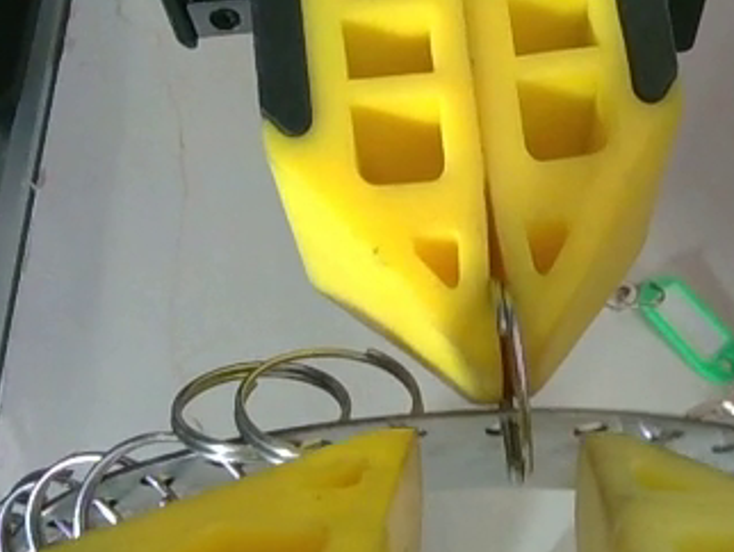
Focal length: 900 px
- how much distance between gripper fingers and the green tag
Report lengths in m. Number only.
= 0.262
